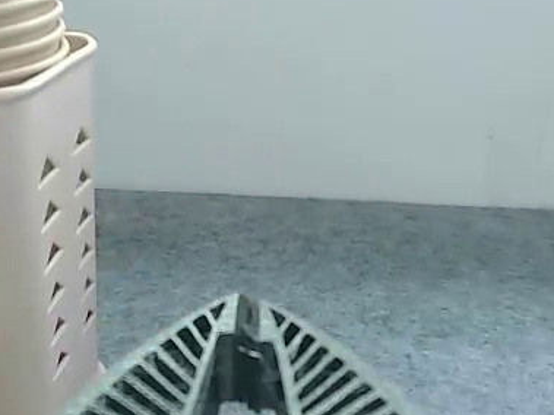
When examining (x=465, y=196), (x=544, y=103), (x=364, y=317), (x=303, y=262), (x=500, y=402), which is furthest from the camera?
(x=465, y=196)

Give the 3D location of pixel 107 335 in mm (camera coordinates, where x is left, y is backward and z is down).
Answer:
(86, -340, 65)

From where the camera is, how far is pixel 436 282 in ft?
1.337

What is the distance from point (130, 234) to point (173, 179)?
70mm

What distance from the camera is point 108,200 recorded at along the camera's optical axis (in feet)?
1.542

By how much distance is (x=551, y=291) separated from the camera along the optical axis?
0.409 meters

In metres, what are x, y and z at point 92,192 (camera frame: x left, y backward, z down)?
(0.071, -0.255, -0.006)

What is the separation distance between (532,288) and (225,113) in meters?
0.234

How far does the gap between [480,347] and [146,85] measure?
27.1 cm

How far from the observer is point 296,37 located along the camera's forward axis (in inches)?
17.24

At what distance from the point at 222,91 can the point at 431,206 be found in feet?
0.593

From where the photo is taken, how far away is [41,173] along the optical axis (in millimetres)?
211

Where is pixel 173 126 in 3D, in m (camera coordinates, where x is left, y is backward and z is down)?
(0.073, -0.466, -0.057)

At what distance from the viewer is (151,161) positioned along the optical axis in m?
0.478

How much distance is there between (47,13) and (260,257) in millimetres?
241

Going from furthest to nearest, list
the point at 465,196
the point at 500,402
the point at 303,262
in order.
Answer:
the point at 465,196
the point at 303,262
the point at 500,402

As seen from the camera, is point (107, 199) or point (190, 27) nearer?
point (190, 27)

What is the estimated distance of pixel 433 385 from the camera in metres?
0.326

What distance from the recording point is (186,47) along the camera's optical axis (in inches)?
17.28

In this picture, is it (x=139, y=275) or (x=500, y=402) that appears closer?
(x=500, y=402)

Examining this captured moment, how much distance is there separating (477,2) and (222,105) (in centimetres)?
18.4

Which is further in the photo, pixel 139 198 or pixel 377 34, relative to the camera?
pixel 139 198

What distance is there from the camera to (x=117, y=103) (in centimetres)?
45.6
